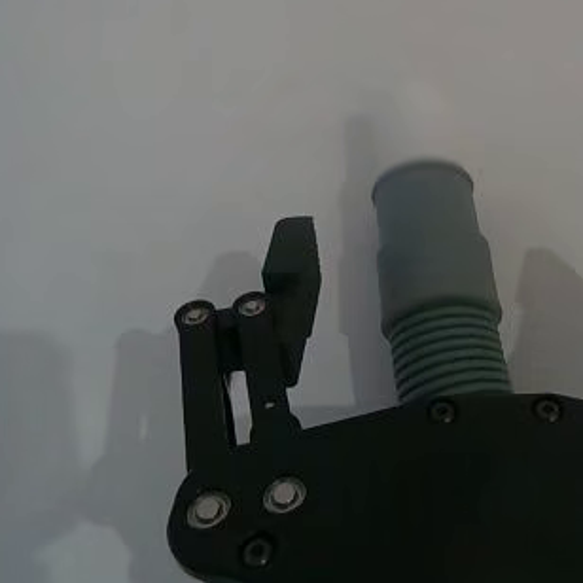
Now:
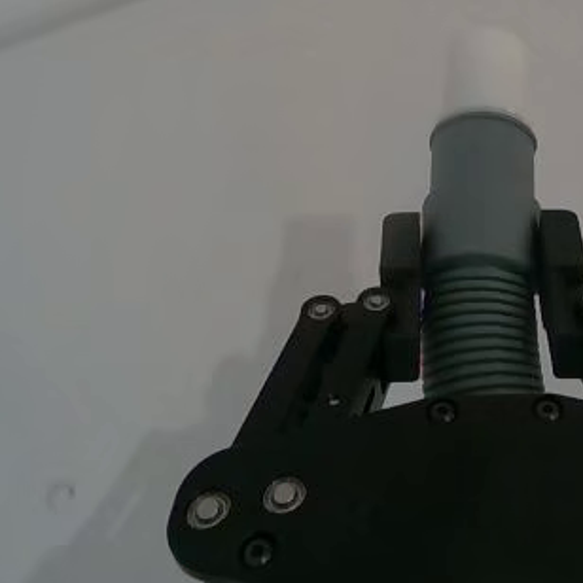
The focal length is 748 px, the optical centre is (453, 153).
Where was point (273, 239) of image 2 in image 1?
[272, 54]
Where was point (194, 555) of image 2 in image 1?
on the gripper
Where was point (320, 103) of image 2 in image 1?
out of view
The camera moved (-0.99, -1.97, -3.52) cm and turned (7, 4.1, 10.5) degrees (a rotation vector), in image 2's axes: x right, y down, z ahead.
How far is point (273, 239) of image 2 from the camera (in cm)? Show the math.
In image 1: (272, 54)
Lens distortion: small
With the camera's turn undone = (272, 54) rotated by (-7, -4.1, -10.5) degrees = (209, 184)
Shift in x = 209 − 273 = -64 px
Pixels from centre = 209 − 453 = -244 px
Depth = (focal length × move right − pixels from centre × move ahead) ÷ shift = (748 × (-0.99) − (-244) × (-3.52)) ÷ (-64) = (-740.52 − 858.88) ÷ (-64) = -1599.4 ÷ (-64) = 25.0 cm
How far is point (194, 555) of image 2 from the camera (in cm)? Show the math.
In image 1: it moves with the camera, so can't triangulate
Depth ≈ 8.6 cm
